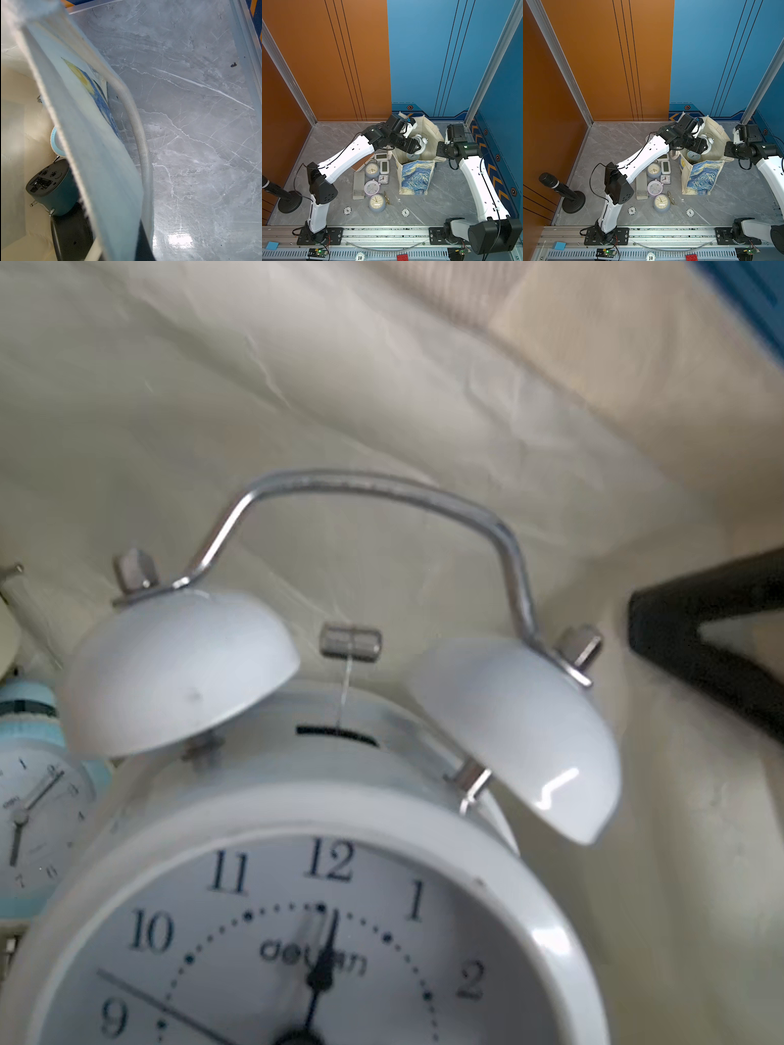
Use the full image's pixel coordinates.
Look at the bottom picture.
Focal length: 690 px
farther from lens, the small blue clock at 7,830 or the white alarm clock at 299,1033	small blue clock
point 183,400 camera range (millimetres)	181
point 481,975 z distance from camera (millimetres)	81
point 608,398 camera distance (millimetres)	158
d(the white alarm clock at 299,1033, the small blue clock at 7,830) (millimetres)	232
